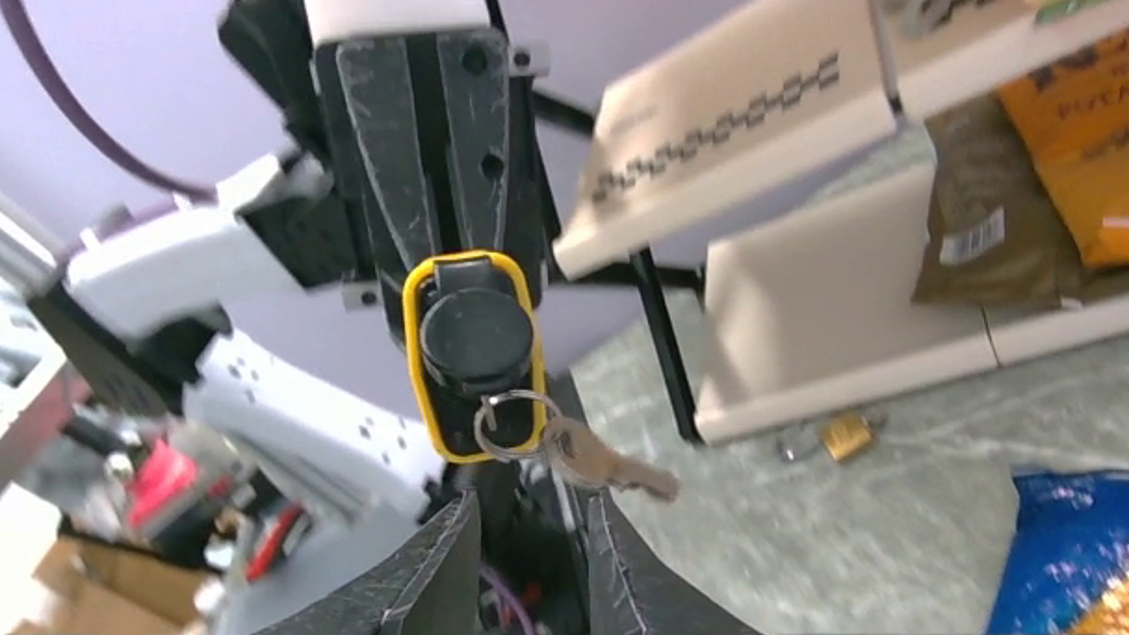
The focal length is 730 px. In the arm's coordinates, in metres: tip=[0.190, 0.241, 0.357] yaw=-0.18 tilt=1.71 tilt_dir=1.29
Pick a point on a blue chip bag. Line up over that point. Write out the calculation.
Blue chip bag: pixel (1076, 541)
Where the gripper would land: below the image
Offset right in the image ≈ 0.118 m
Offset up in the image ≈ 0.152 m
Image right, in the arm's axes = (cos(yaw), sin(yaw)) = (cos(-0.18), sin(-0.18)) = (0.984, -0.179)
Image up, in the arm's axes = (-sin(yaw), cos(yaw)) = (0.179, 0.984)
Move = offset right * image right + offset up * image up = 0.118 * (0.984, -0.179) + 0.152 * (0.179, 0.984) = (0.143, 0.128) m
Goal = tip + move = (0.190, 0.241) + (0.143, 0.128) = (0.333, 0.369) m
Length of the move = sqrt(0.143^2 + 0.128^2) = 0.192 m
Lined up before the move (within 0.02 m)? 0.192 >= 0.02, so no
